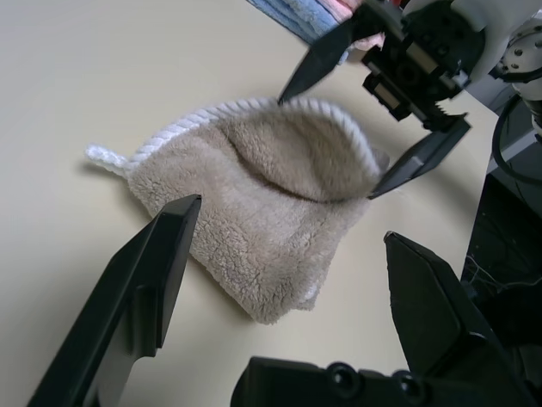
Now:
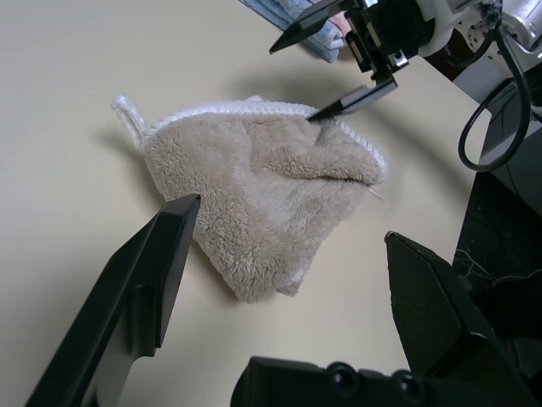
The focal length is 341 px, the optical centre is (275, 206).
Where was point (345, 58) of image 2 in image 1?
[353, 61]
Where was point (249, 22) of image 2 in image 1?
[258, 23]
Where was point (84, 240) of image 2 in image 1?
[88, 241]
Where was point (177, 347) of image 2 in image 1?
[180, 352]
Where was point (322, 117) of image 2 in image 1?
moved
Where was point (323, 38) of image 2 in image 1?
hidden
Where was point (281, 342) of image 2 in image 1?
[285, 348]
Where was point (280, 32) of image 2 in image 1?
[289, 33]
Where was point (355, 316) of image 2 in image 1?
[361, 323]
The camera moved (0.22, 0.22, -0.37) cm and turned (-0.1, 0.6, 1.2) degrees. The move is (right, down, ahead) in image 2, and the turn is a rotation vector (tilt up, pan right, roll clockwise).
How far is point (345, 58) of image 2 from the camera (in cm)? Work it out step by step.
In image 1: (353, 61)
Lens distortion: small
Without the rotation = (353, 61) rotated by (0.1, -0.6, -1.2) degrees = (346, 59)
Shift in x = 346 − 345 = 1 px, too small to triangulate
Estimated depth ≈ 48.7 cm
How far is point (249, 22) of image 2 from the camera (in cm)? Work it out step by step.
In image 1: (258, 23)
Lens distortion: small
Without the rotation = (258, 23) rotated by (0.1, -0.6, -1.2) degrees = (251, 23)
Shift in x = 251 − 249 = 2 px, too small to triangulate
Estimated depth ≈ 43.2 cm
